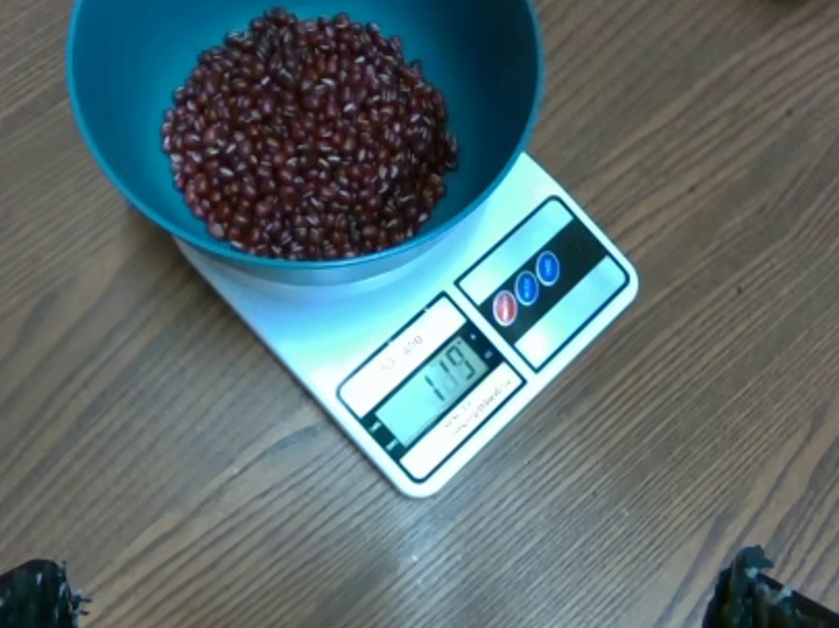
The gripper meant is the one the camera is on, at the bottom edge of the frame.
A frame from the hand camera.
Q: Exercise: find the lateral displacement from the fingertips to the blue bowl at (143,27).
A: I'd say 10.3 centimeters left.
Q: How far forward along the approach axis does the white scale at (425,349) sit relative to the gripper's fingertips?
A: That'd be 19.9 centimeters.
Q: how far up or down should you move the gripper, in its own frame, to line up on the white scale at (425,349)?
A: It's 5.3 centimeters down in the gripper's frame.
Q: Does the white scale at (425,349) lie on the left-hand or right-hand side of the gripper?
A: The white scale at (425,349)? right.
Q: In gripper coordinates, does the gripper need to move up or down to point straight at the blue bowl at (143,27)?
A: Move the gripper up.
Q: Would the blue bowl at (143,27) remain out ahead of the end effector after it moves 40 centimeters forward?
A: no
